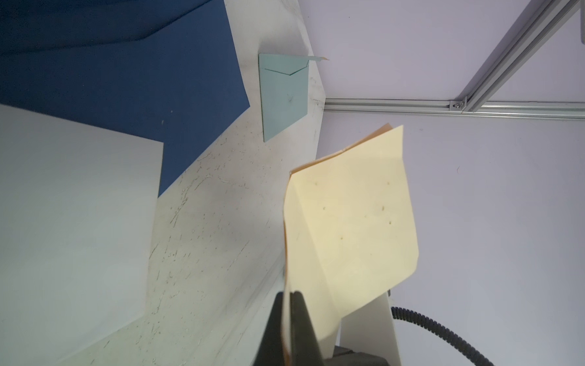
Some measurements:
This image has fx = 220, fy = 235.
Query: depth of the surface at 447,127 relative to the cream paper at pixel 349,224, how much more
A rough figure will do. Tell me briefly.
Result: Estimated 497 millimetres.
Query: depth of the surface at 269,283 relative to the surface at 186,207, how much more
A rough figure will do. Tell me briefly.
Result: Estimated 222 millimetres.
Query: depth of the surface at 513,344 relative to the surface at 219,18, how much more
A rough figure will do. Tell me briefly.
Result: Estimated 301 millimetres.
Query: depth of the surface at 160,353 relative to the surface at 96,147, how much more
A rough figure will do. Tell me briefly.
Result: Estimated 68 millimetres.
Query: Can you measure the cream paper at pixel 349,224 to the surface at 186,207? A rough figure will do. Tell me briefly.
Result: Close to 149 millimetres.
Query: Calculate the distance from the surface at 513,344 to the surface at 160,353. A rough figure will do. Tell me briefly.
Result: Looks like 724 millimetres.
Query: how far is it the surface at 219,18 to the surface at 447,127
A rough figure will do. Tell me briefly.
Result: About 660 millimetres apart.
